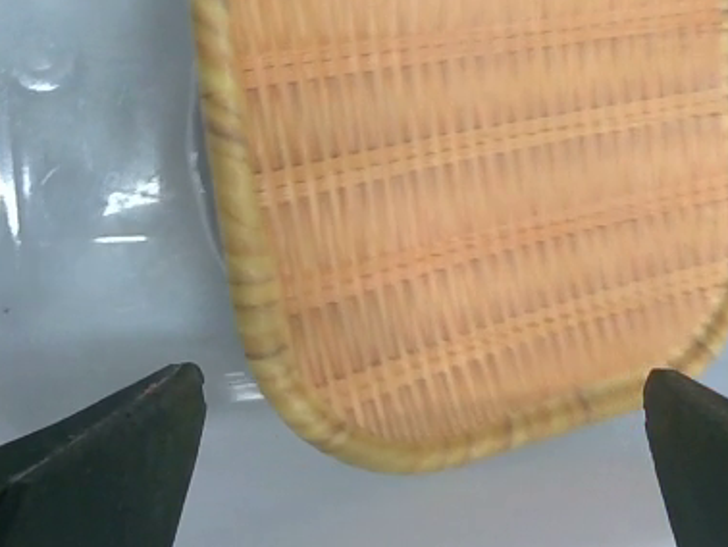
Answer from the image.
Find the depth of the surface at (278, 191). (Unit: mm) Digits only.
209
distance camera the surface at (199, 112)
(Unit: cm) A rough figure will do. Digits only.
26
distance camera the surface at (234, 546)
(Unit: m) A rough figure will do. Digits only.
0.20
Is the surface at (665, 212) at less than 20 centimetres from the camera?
Nope.
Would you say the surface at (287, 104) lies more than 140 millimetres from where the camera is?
Yep.
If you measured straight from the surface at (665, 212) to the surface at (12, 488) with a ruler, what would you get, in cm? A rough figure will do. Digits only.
24
